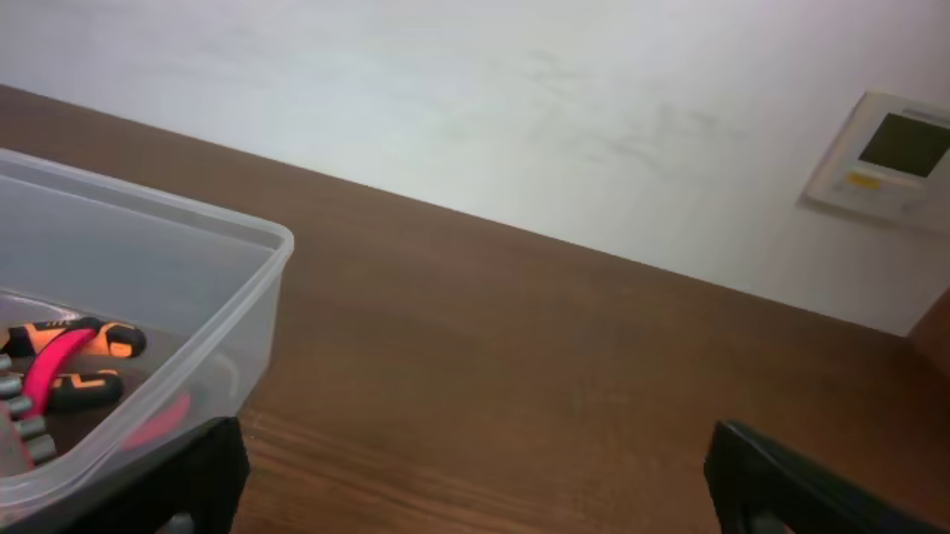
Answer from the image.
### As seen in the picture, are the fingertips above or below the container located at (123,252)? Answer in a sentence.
The fingertips appear below the container located at (123,252) in the picture.

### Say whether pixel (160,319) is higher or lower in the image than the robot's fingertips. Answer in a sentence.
In the image, pixel (160,319) appears higher than the robot's fingertips.

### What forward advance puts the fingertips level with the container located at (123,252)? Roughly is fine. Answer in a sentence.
Looking down the gripper's axis, the fingertips are behind the container by 20cm.

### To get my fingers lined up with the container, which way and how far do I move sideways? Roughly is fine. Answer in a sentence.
The lateral offset of the container from the gripper fingertips is 22cm left.

